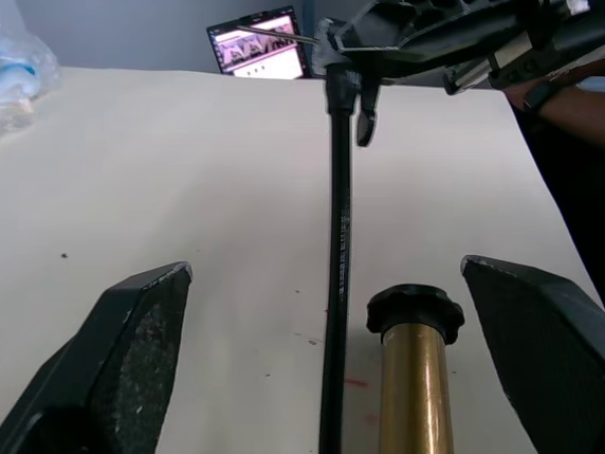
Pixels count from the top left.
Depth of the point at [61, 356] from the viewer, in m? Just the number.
0.061
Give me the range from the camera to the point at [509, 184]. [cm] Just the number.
33.1
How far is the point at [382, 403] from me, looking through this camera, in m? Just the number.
0.165
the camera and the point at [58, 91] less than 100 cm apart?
Yes.
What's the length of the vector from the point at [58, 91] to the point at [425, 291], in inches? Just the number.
23.3
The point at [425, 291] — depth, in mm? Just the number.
184
